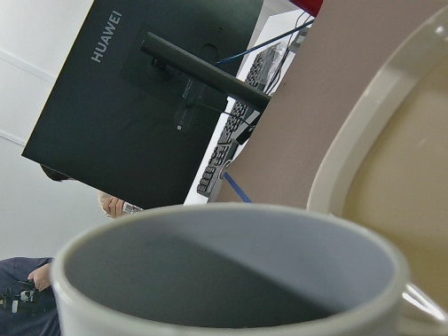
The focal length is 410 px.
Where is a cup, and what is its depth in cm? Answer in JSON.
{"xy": [231, 314], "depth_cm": 14.6}
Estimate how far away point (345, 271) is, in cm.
12.4
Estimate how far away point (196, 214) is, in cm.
13.6
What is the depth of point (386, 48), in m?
0.447
